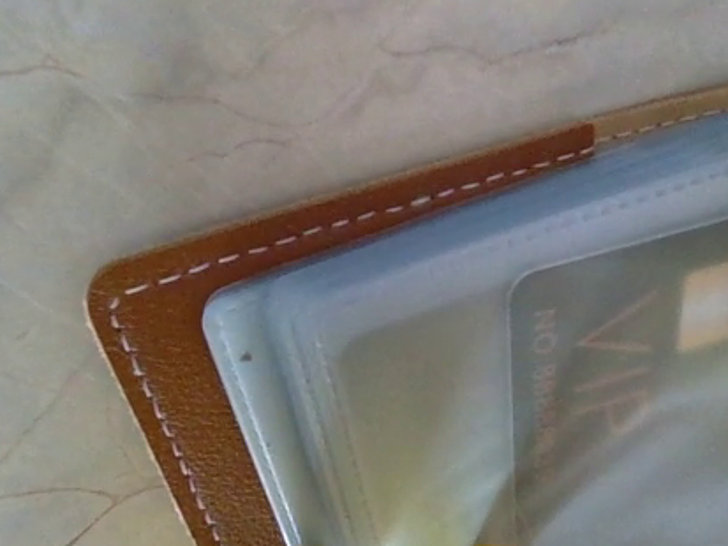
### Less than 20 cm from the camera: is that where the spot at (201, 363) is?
yep

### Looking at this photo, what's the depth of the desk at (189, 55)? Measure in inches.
Its depth is about 2.6 in.

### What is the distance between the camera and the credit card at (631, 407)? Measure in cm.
It's roughly 8.4 cm from the lens.

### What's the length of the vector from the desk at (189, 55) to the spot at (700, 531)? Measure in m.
The distance is about 0.094 m.

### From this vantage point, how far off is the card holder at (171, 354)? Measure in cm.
It's about 7.5 cm away.

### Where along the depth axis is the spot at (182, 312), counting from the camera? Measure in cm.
Estimated at 7.4 cm.

